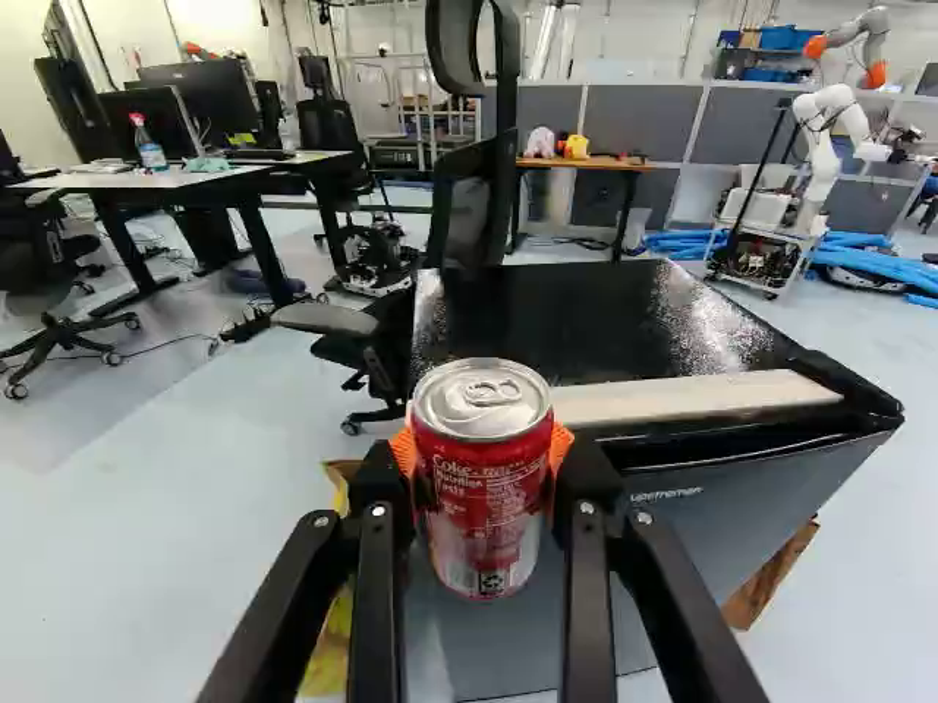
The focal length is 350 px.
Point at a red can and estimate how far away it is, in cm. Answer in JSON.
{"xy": [484, 506], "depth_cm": 14.0}
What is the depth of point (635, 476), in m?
0.309
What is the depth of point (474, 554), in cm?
15.7
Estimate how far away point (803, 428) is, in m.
0.332
